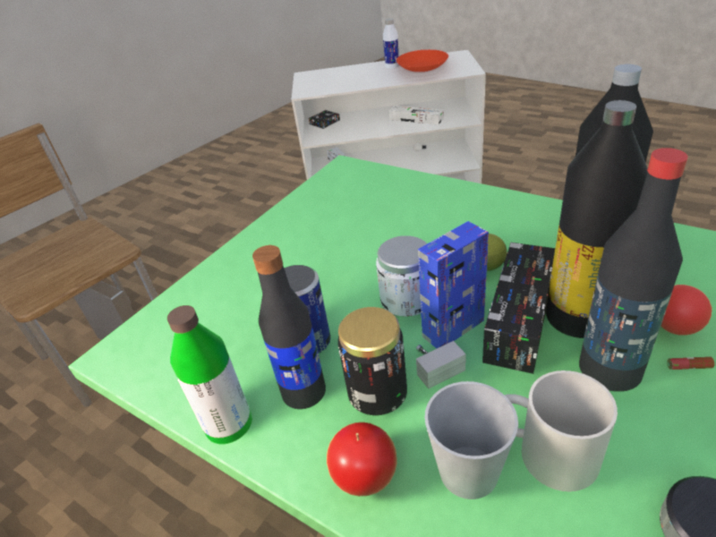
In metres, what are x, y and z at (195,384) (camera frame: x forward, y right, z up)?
(0.588, -0.179, -0.128)

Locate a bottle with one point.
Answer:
(287, 333)

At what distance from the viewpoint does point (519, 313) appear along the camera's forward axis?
687 mm

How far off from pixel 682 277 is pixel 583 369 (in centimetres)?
26.0

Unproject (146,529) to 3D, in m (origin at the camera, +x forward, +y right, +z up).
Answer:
(1.556, -0.618, -0.762)

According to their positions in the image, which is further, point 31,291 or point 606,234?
point 31,291

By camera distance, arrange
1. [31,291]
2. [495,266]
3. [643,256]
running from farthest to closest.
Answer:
[31,291] → [495,266] → [643,256]

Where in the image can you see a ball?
(686,311)

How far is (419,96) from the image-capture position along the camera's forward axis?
2.024 metres

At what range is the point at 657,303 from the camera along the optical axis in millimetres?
566

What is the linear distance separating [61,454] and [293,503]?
1.563 m

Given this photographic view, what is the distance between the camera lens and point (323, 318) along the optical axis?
0.734m

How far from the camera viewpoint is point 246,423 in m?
0.666

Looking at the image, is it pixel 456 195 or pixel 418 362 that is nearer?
pixel 418 362

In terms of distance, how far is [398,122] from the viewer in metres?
1.920

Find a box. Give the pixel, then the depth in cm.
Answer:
[453,283], 68.2 cm

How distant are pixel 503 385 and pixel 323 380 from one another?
0.232m

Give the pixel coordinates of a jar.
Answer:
(373, 360)

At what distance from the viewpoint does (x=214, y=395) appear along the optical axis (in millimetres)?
605

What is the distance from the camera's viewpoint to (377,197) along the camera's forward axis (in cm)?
107.6

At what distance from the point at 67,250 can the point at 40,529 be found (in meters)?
0.915
